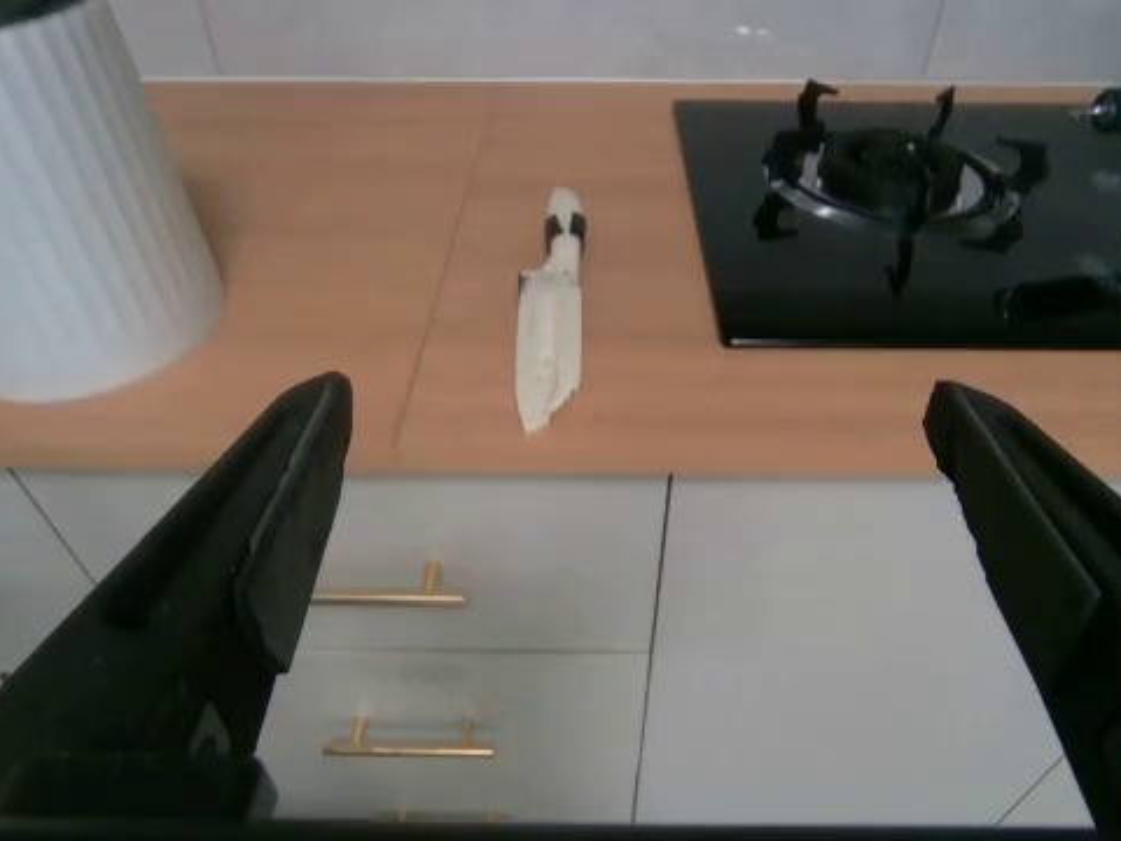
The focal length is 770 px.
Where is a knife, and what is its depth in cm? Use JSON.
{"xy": [549, 325], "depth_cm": 48.1}
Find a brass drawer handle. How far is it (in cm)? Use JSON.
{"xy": [435, 596], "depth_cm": 50.4}
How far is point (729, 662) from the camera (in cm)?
61.7
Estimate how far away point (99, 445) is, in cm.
42.0
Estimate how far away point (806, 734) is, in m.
0.727
